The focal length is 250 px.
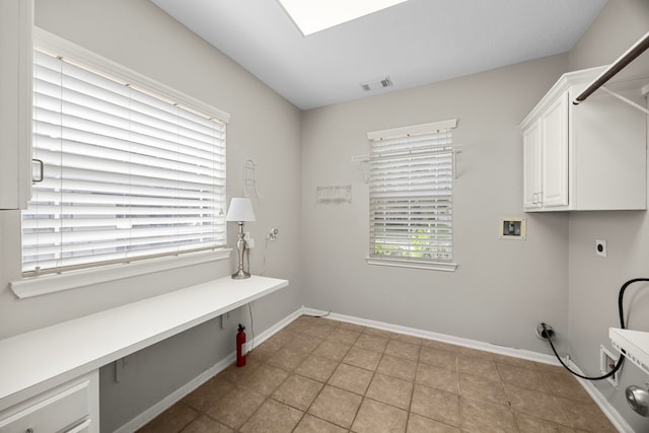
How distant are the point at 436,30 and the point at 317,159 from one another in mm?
1759

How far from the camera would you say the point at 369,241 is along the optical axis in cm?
294

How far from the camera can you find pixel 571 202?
1522 millimetres

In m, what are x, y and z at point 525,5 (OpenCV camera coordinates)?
(1.34, -1.41, 1.66)

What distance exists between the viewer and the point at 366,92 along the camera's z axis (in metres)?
2.84

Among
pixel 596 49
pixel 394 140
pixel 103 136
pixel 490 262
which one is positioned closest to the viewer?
pixel 103 136

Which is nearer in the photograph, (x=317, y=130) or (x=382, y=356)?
(x=382, y=356)

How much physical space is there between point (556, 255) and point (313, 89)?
2.83 m

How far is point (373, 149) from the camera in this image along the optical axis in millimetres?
2930

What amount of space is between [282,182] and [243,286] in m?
1.40

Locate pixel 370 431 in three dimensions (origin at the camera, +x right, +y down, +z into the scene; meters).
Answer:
(0.28, 1.32, 1.54)

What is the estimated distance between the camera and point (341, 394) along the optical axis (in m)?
1.84

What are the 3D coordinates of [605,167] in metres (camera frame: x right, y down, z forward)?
(1.64, -0.28, 1.45)

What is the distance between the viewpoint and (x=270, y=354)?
2.34 metres

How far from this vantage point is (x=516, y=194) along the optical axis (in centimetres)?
229

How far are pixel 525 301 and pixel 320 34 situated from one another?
2.89m

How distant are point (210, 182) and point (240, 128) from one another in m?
0.63

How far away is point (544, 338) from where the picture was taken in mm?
2191

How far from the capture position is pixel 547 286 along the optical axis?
7.22 feet

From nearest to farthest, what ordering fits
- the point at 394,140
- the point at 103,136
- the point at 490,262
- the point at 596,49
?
the point at 103,136, the point at 596,49, the point at 490,262, the point at 394,140

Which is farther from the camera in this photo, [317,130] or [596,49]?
[317,130]

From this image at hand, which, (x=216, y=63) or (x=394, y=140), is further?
(x=394, y=140)

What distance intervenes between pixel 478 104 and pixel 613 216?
141cm
